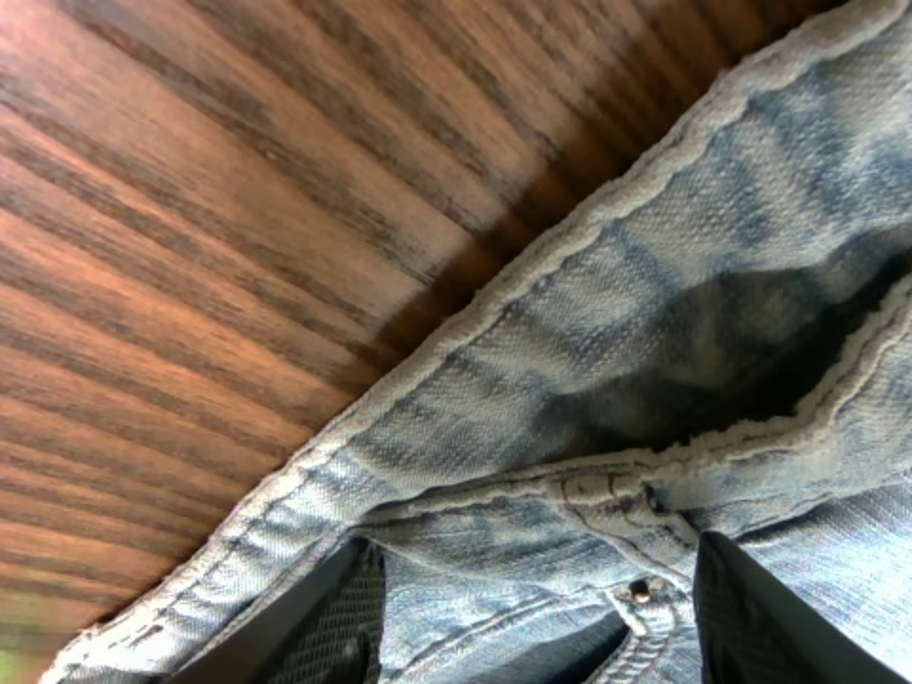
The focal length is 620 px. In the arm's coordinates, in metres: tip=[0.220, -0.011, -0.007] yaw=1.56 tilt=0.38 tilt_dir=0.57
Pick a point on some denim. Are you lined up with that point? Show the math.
Denim: pixel (779, 342)
Spot straight below the gripper: (533, 545)
Error right in the image ≈ 0.034 m
Error up in the image ≈ 0.035 m
Image right, in the arm's axes = (cos(yaw), sin(yaw)) = (cos(1.56), sin(1.56)) = (0.011, 1.000)
Image up, in the arm's axes = (-sin(yaw), cos(yaw)) = (-1.000, 0.011)
Move = error right * image right + error up * image up = 0.034 * (0.011, 1.000) + 0.035 * (-1.000, 0.011) = (-0.035, 0.034) m
Target = tip + move = (0.220, -0.011) + (-0.035, 0.034) = (0.185, 0.023) m
Distance to move = sqrt((-0.035)^2 + 0.034^2) = 0.049 m
Lined up (within 0.02 m)? 0.049 >= 0.02, so no
